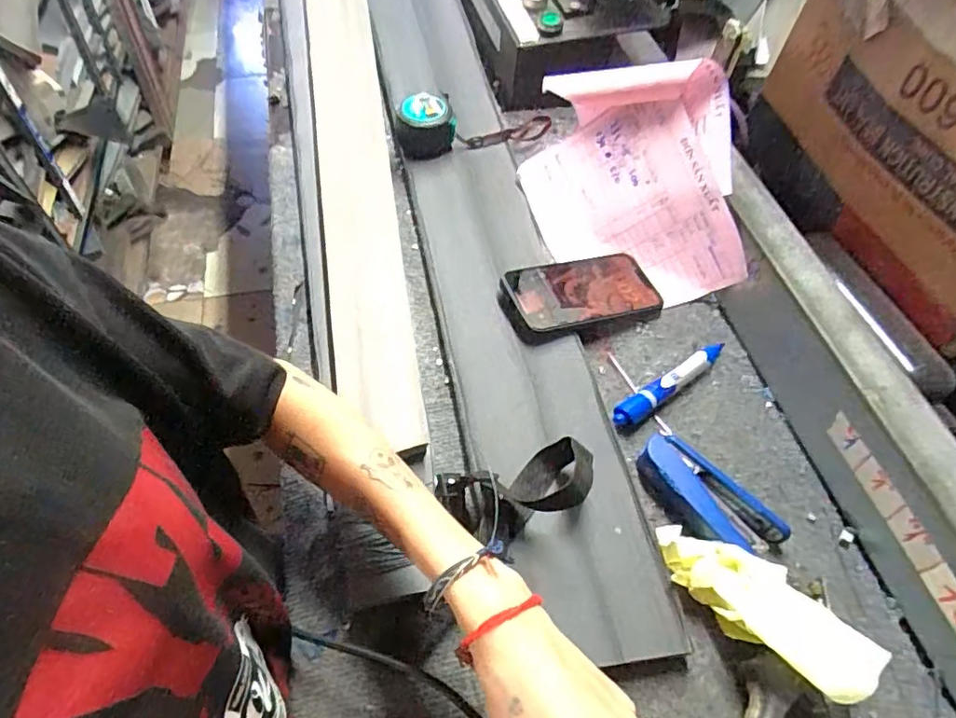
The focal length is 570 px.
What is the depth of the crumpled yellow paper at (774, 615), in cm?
36.3
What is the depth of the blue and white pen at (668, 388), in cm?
47.5
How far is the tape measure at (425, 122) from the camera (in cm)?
62.3
